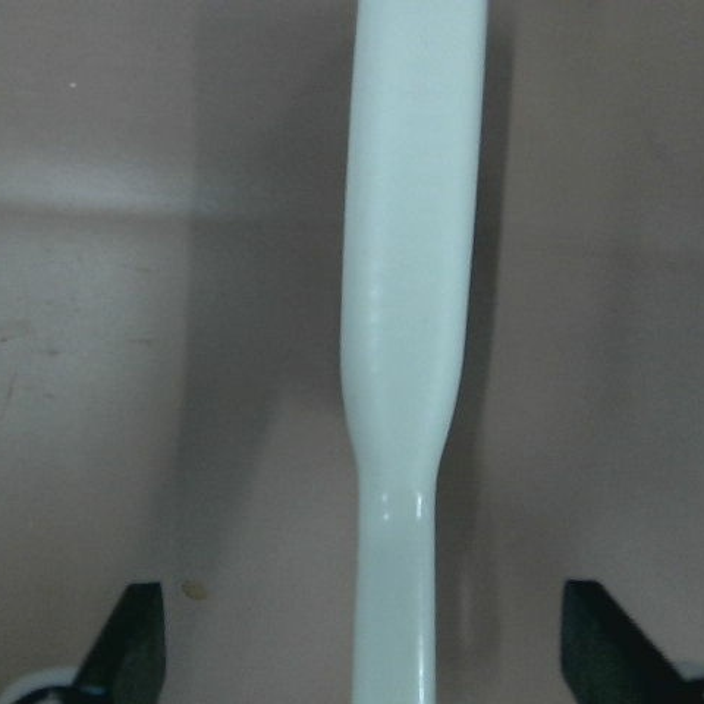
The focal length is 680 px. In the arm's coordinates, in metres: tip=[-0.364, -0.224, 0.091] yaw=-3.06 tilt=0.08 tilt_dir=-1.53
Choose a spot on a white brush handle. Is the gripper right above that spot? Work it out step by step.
White brush handle: at (418, 47)
Going straight down, the gripper lands at: (357, 535)
Offset right in the image ≈ 0.021 m
Offset up in the image ≈ 0.147 m
Image right, in the arm's axes = (cos(yaw), sin(yaw)) = (cos(-3.06), sin(-3.06)) = (-0.997, -0.082)
Image up, in the arm's axes = (-sin(yaw), cos(yaw)) = (0.082, -0.997)
Move = offset right × image right + offset up × image up = 0.021 × (-0.997, -0.082) + 0.147 × (0.082, -0.997) = (-0.009, -0.148) m
New position = tip + move = (-0.364, -0.224) + (-0.009, -0.148) = (-0.373, -0.372) m
Length of the move = √((-0.009)² + (-0.148)²) = 0.148 m
Lined up (within 0.02 m)? 0.148 ≥ 0.02, so no
